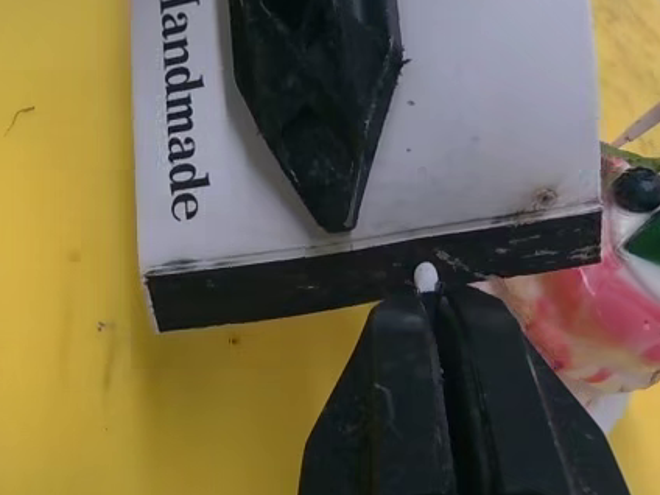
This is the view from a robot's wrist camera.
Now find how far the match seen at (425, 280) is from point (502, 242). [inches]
0.6 inches.
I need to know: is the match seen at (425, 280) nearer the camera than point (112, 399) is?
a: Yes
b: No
a: Yes
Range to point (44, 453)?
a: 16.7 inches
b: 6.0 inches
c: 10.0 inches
b: 6.0 inches
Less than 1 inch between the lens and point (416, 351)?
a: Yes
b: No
b: No
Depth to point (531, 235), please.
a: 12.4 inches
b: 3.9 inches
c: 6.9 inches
b: 3.9 inches
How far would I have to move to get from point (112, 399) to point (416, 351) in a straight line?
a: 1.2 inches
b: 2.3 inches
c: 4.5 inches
c: 4.5 inches
